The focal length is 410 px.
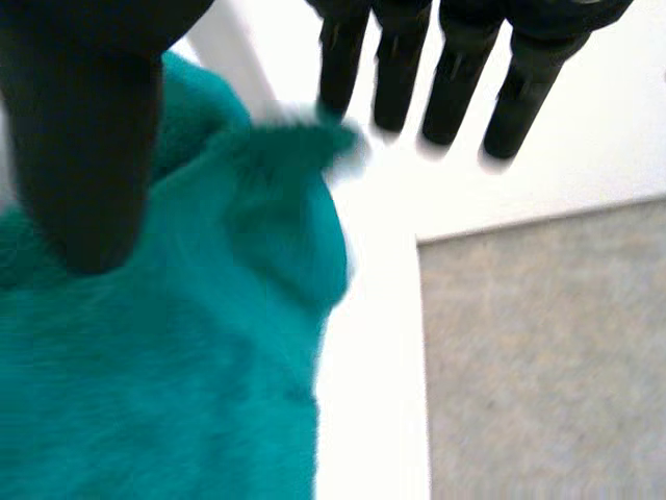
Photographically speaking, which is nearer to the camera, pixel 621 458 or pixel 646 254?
pixel 621 458

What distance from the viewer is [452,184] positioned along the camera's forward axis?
0.777m

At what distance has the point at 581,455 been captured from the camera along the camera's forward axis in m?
0.544

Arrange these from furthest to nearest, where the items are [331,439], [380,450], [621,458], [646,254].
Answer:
1. [646,254]
2. [621,458]
3. [380,450]
4. [331,439]

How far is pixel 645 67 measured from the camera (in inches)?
23.45

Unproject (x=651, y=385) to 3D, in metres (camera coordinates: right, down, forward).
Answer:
(0.449, 0.194, 0.565)

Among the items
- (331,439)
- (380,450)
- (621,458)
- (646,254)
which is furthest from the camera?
(646,254)

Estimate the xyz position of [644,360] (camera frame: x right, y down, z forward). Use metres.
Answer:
(0.456, 0.165, 0.587)

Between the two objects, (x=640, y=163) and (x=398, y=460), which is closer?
(x=398, y=460)

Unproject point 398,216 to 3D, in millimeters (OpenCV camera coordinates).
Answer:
(123, -55, 739)

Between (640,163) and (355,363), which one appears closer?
(355,363)

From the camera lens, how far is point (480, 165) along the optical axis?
74.2 centimetres

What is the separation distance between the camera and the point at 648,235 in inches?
27.99

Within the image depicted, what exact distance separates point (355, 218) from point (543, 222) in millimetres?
519

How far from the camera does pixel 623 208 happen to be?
2.506 feet

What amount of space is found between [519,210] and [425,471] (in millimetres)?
508

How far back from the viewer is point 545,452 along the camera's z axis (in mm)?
562

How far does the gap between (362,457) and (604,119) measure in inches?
25.80

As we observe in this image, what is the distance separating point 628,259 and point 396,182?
0.418m

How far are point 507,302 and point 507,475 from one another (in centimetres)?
28.6

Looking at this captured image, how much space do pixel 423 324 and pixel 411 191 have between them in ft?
0.835

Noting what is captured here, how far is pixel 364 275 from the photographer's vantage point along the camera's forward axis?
46.3cm

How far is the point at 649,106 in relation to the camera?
0.638 meters
